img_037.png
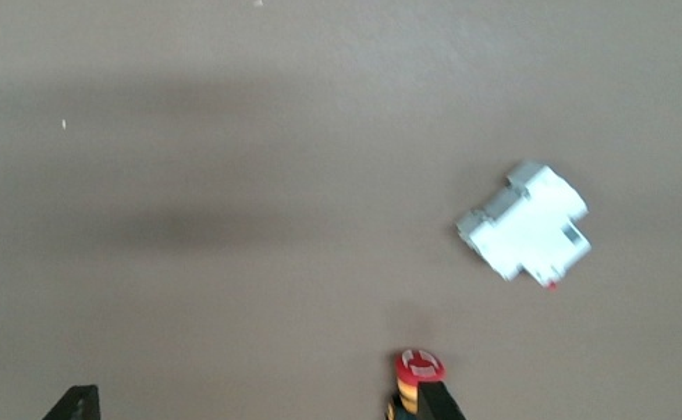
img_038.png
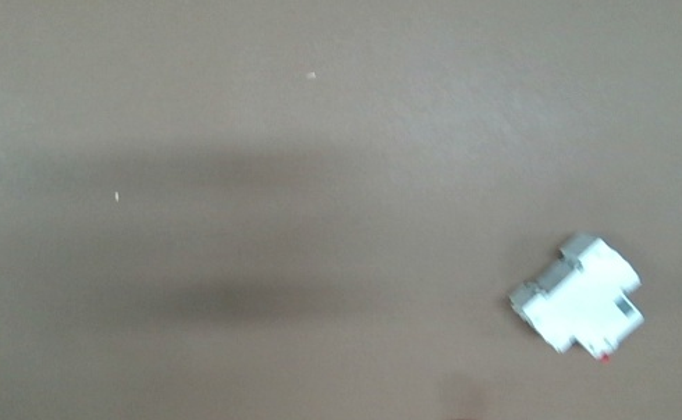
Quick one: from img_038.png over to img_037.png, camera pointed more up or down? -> down
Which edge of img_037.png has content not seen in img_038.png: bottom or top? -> bottom
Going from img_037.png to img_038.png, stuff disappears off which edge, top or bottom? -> bottom
